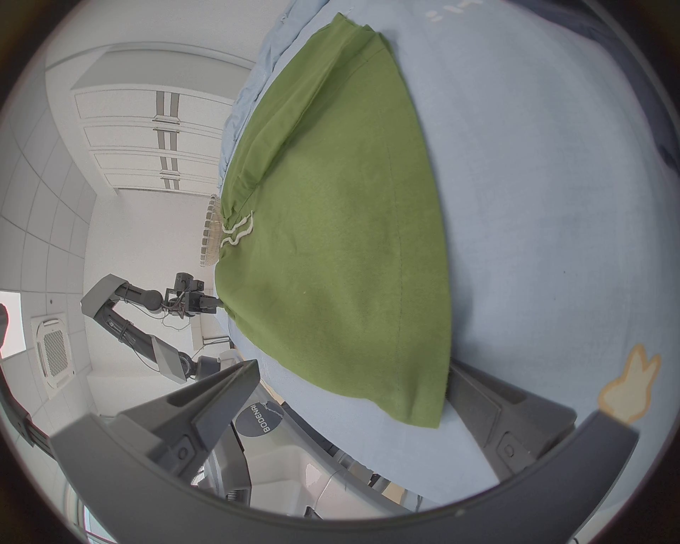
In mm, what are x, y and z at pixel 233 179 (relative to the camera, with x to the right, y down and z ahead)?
(-177, -156, 261)

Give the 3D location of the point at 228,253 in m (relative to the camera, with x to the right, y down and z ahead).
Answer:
(-0.243, -0.042, 0.366)

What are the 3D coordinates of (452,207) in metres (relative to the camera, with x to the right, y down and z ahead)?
(0.049, -0.028, 0.069)

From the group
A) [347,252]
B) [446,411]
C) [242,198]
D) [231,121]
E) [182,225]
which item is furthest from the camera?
[182,225]

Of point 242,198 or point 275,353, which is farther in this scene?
point 242,198

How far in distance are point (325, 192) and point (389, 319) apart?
3.92 inches

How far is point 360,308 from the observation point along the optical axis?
0.317ft

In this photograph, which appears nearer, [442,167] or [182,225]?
[442,167]

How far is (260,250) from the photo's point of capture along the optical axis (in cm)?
23.1

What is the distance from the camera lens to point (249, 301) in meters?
0.197

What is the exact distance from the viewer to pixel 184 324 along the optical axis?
2448 mm

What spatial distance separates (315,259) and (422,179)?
0.296 ft

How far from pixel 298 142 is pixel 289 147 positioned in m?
0.025

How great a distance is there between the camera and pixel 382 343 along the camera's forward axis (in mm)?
84

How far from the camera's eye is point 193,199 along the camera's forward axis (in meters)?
2.157

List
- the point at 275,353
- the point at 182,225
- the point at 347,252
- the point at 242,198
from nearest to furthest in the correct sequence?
1. the point at 347,252
2. the point at 275,353
3. the point at 242,198
4. the point at 182,225

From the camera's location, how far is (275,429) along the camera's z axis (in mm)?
197

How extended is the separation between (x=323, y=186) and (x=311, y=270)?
0.065 m

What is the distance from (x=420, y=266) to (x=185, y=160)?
2.307m

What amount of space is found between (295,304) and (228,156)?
1.171 metres

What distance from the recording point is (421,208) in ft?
0.253

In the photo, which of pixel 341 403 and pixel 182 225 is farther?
pixel 182 225

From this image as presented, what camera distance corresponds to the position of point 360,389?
0.287ft
